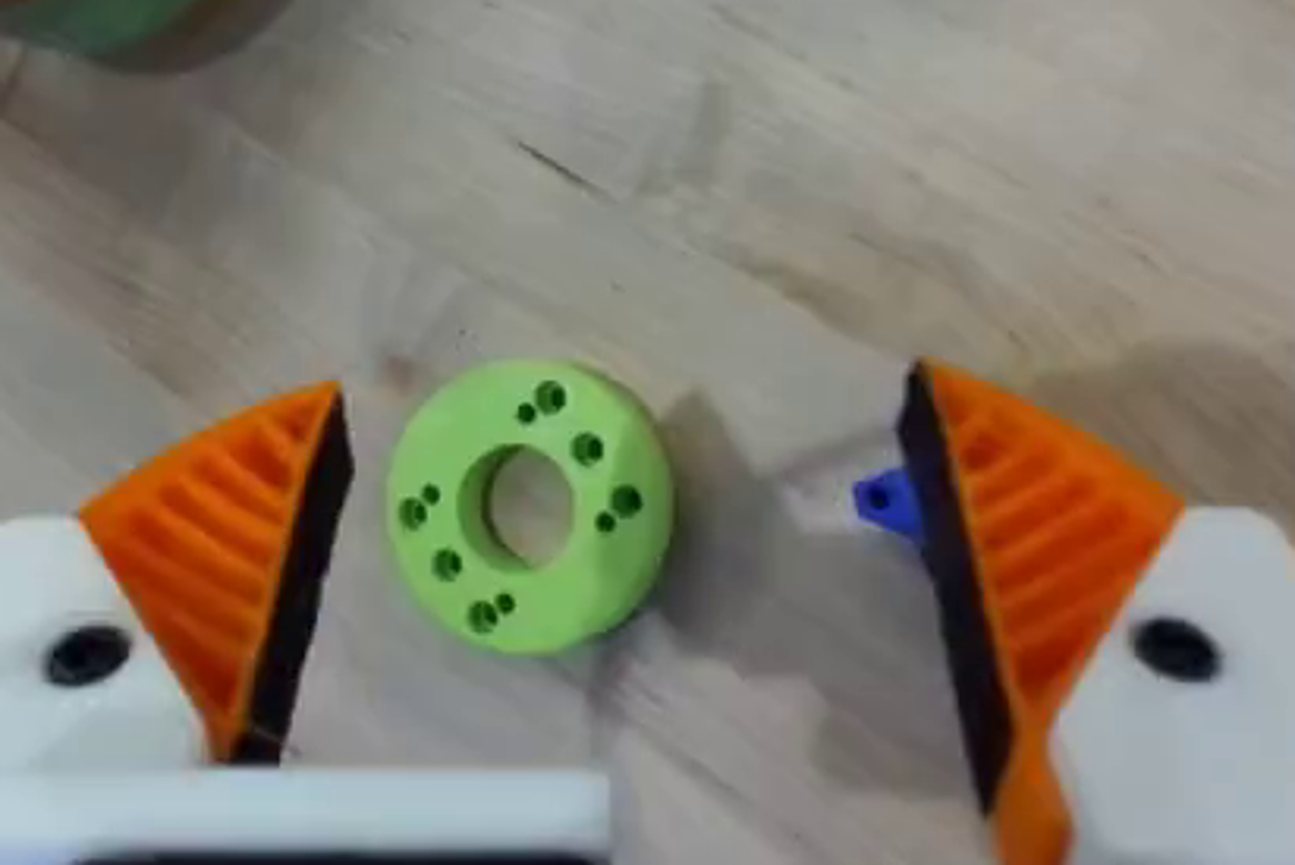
gripper opening for the lime-green disc at (x=523, y=404) - 9.0 cm
